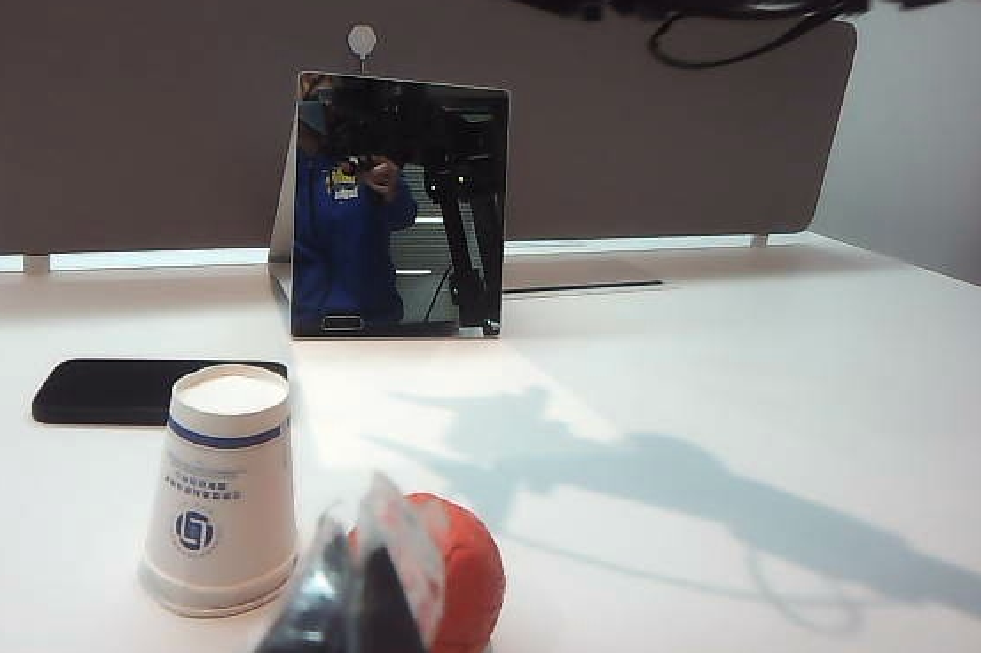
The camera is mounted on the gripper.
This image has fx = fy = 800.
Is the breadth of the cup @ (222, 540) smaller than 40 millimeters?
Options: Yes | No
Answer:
No
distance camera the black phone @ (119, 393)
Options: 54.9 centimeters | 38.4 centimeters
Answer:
54.9 centimeters
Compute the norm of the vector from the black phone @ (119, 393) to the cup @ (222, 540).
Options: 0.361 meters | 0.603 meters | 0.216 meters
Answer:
0.216 meters
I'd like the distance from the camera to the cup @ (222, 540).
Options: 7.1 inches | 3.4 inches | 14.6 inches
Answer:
14.6 inches
